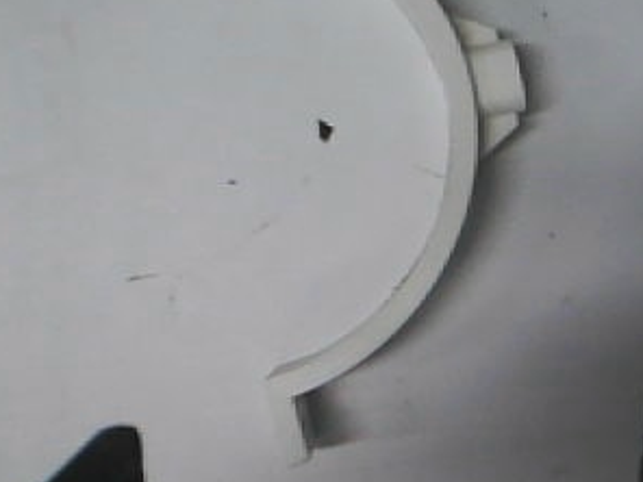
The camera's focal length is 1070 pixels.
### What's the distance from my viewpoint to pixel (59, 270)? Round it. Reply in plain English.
The range from the camera to pixel (59, 270) is 27 centimeters.

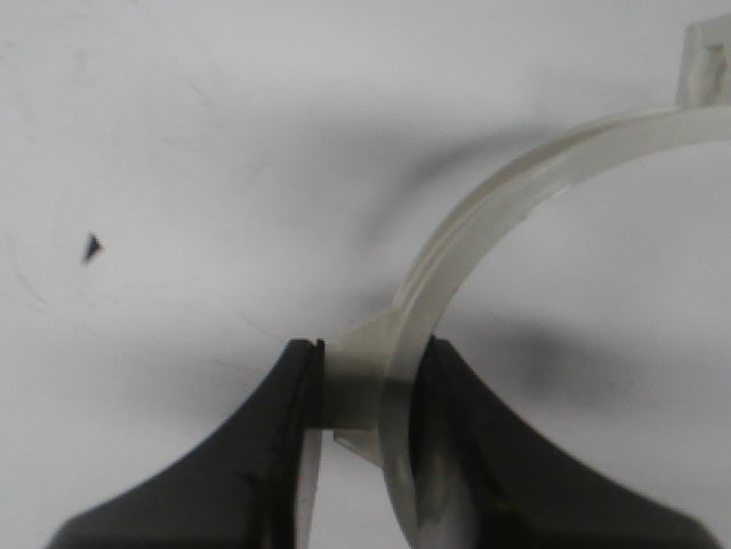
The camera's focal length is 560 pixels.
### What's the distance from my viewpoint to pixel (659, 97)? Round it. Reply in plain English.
The range from the camera to pixel (659, 97) is 18 centimeters.

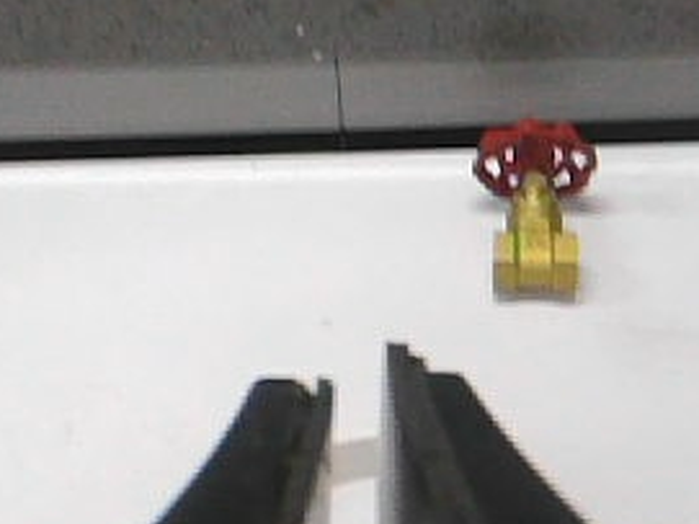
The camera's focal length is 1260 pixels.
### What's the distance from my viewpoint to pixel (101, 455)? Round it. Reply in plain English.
The range from the camera to pixel (101, 455) is 46 centimeters.

